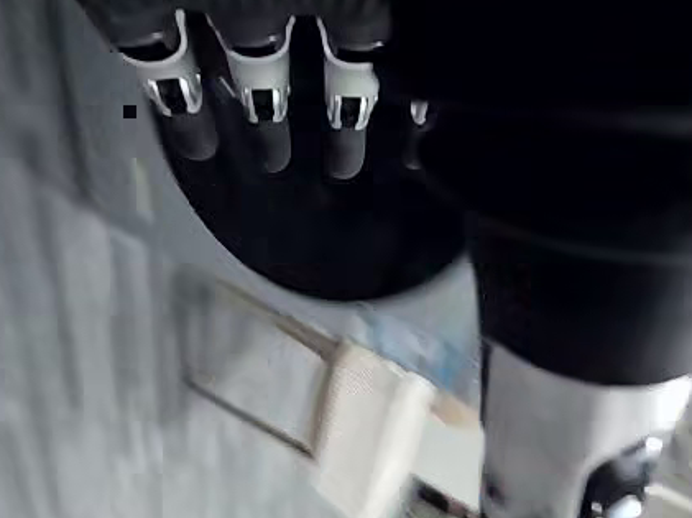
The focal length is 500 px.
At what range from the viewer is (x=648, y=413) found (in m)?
0.148

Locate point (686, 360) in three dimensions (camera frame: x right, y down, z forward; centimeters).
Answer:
(8.7, 2.6, 12.9)

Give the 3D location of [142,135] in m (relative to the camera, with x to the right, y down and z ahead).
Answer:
(-0.279, -0.169, 0.674)

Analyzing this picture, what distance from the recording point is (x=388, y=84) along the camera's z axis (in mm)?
112

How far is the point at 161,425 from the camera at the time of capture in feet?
3.934

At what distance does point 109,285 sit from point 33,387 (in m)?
0.209

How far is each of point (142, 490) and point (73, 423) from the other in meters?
0.376

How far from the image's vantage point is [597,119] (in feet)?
0.228

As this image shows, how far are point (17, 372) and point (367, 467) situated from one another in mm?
661

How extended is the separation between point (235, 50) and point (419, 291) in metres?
0.412

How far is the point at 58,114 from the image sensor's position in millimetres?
707

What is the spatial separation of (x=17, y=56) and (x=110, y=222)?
30.8 centimetres

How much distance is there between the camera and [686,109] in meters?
0.062

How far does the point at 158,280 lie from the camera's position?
1007 millimetres

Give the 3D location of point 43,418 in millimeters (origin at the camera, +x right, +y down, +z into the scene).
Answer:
(-545, 288, 890)

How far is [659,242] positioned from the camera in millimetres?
103

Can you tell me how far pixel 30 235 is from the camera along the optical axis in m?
0.741

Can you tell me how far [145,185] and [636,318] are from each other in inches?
27.92
